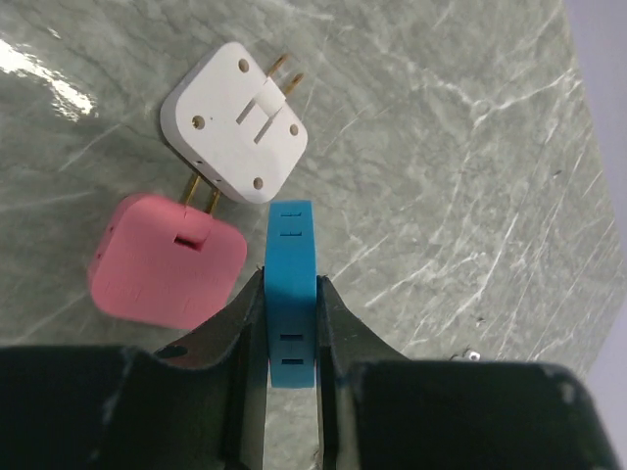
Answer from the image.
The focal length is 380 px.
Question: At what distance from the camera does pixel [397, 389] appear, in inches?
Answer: In camera coordinates, pixel [397, 389] has a depth of 1.2 in.

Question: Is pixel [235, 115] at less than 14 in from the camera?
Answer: yes

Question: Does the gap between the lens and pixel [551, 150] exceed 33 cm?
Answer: yes

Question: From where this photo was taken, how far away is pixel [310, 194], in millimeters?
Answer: The distance between the lens and pixel [310, 194] is 236 mm.

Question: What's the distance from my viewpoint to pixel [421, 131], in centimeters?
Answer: Pixel [421, 131] has a depth from the camera of 28.2 cm.

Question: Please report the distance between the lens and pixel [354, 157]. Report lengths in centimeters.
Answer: Seen from the camera, pixel [354, 157] lies at a depth of 24.9 cm.

